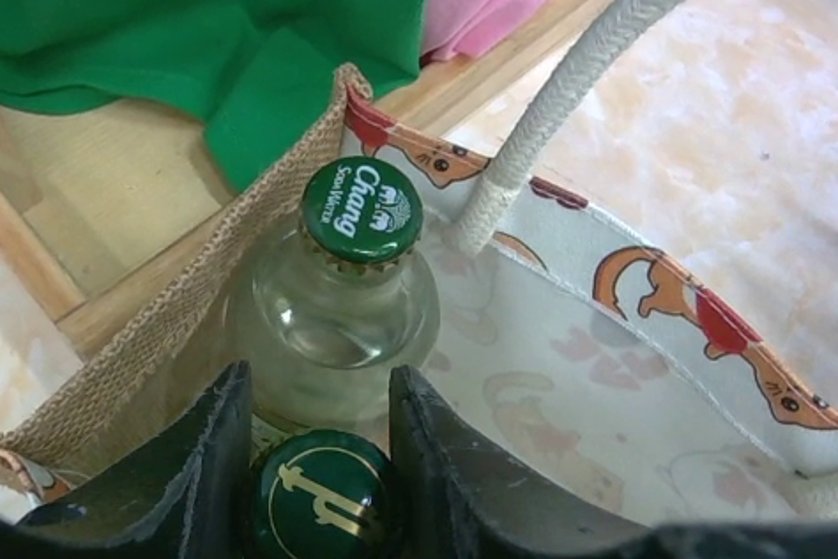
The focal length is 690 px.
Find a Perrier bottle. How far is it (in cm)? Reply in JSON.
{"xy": [324, 505], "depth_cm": 11.0}
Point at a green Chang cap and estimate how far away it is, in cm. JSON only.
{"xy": [359, 206], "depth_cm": 14.8}
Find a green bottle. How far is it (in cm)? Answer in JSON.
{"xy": [333, 306], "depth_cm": 16.6}
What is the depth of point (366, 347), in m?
0.179
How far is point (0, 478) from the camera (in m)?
0.136
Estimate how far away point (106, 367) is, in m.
0.150
